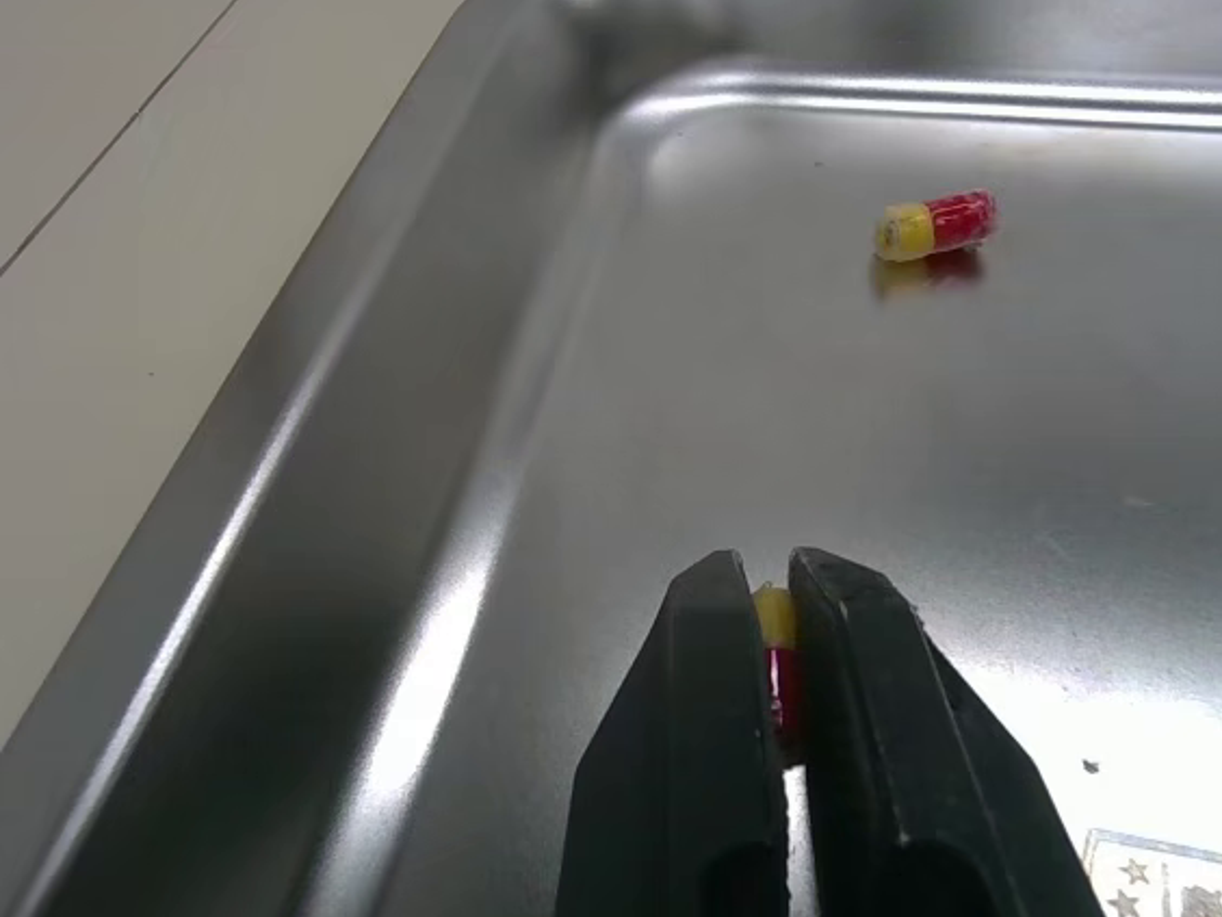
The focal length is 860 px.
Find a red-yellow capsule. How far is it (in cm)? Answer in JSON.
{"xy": [941, 224], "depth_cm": 12.8}
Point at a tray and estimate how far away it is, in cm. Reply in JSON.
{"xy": [590, 341], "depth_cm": 13.5}
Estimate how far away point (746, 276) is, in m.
0.14
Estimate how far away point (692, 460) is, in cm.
12.1
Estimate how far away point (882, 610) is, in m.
0.08
